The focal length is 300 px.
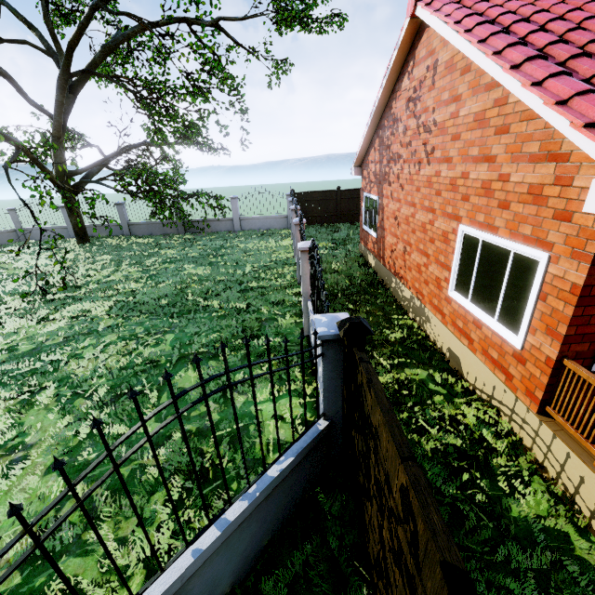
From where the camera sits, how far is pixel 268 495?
3.19m

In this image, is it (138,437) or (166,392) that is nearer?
(138,437)

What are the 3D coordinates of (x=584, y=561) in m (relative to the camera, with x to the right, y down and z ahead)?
(2.94, 2.70, 3.05)

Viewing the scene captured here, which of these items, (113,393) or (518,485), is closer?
(518,485)

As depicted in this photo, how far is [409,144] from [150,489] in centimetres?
878

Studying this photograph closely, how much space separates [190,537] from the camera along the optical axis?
3.61 metres

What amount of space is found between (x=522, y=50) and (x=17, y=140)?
17301 mm

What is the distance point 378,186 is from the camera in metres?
9.99

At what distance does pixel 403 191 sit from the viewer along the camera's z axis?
7953 millimetres

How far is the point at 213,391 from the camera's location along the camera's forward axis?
2.34m

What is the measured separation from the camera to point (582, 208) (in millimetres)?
3227

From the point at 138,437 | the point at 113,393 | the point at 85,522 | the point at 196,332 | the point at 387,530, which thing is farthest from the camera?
the point at 196,332

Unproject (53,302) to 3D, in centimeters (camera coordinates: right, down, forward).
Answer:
(-843, 18, 1028)

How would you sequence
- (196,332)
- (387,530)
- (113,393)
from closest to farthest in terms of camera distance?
(387,530) < (113,393) < (196,332)

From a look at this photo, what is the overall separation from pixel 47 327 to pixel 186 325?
13.9ft

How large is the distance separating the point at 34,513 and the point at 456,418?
245 inches

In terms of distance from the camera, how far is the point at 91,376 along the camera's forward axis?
6.58 m

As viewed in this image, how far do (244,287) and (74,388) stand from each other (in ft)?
19.1

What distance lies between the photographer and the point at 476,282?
5180 millimetres

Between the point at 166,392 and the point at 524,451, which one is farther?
the point at 166,392

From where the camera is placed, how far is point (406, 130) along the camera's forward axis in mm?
7512

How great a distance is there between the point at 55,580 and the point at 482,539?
16.1 ft

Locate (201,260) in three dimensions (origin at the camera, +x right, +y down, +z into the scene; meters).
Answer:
(-4.66, -1.78, 14.40)
